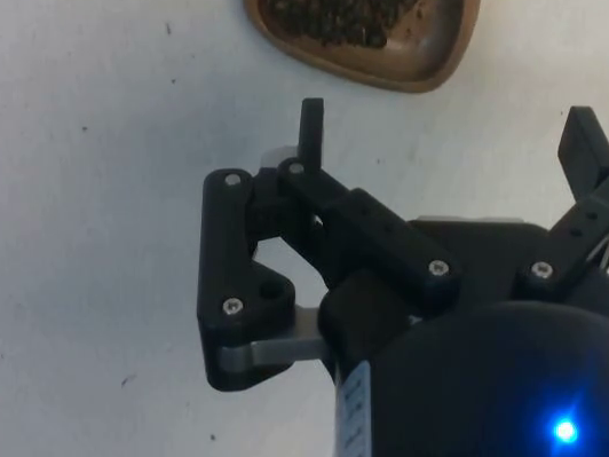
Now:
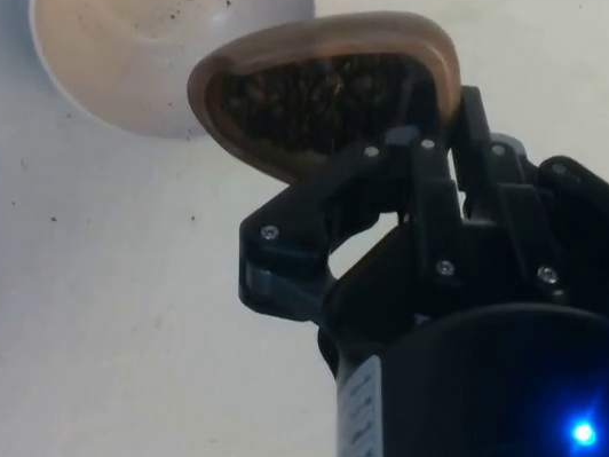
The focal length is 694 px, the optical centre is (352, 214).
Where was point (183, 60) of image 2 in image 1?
out of view
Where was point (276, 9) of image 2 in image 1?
out of view
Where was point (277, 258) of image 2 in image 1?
moved
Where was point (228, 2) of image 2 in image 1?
out of view
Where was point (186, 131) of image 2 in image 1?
out of view
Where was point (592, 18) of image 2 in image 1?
out of view
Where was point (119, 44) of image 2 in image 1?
out of view
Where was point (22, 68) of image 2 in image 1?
out of view
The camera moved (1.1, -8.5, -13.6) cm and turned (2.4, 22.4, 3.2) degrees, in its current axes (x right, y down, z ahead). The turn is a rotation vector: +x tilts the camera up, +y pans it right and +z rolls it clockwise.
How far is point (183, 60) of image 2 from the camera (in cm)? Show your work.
Same point in image 1: out of view, so can't triangulate
Depth ≈ 35.3 cm
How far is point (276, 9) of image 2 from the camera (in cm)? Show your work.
Same point in image 1: out of view, so can't triangulate
Depth ≈ 34.0 cm
